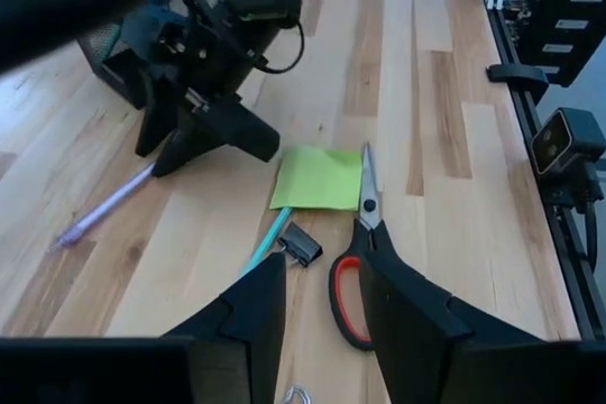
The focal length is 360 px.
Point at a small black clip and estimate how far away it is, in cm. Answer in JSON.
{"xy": [301, 246], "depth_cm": 28.2}
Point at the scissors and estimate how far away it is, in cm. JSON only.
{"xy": [370, 235], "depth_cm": 29.1}
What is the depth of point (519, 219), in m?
0.300
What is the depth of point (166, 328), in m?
0.256
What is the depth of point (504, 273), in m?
0.272
